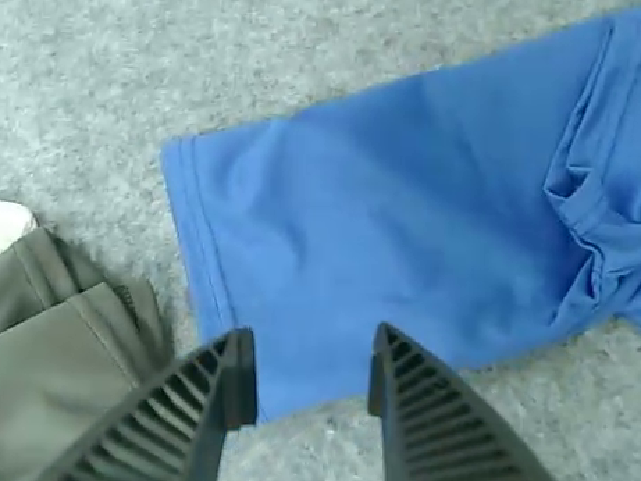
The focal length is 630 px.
1. What's the camera's distance to the olive garment at 31,367? I need it in metres.
0.272 meters
2. How far away from the viewer does the point at 91,348 sit? I need it in metres.
0.279 meters
3. How far is it from the point at 170,142 over to the olive garment at 31,367? I need it in metres.
0.131 meters
4. Depth to the point at 262,163, please. I need it in metres.
0.312 meters
5. Let me know whether the point at 250,70 is farther from the camera than 0.79 meters.
no
6. Roughly how far is the point at 91,348 from the point at 455,334 in the actual scene? I need it in metres.
0.165 meters
7. between the point at 455,334 and the point at 41,0 which is further from camera
the point at 41,0
